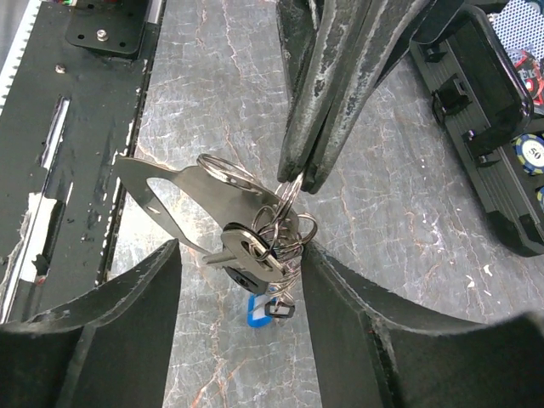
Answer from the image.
camera distance: the spot at column 21, row 82 less than the spot at column 403, row 316? True or false?

false

Find the depth of the spot at column 396, row 72. I need it in mm.

It's 430 mm away.

Please give distance of the spot at column 403, row 316 from the spot at column 125, row 133. I need it in mm.

~315 mm

please estimate depth for the spot at column 13, row 126
I need it in mm.

It's about 307 mm away.

Which of the two, the spot at column 200, row 376 or the spot at column 125, row 133, is further from the camera?

My answer is the spot at column 125, row 133.

what is distance of the spot at column 328, row 269 to the camera
I need it in mm.

110 mm or so.

